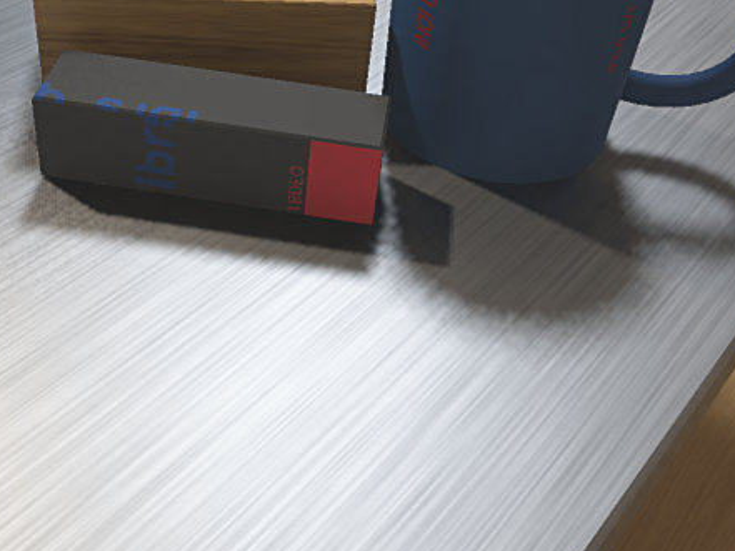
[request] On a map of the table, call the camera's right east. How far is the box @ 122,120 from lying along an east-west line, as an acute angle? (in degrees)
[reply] 6 deg
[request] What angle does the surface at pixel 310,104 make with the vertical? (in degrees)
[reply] 90 deg
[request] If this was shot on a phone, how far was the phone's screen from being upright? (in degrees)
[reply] 41 deg
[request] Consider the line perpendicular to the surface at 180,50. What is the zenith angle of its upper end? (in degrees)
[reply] 90 deg
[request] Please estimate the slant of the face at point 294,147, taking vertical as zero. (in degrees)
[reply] 1 deg
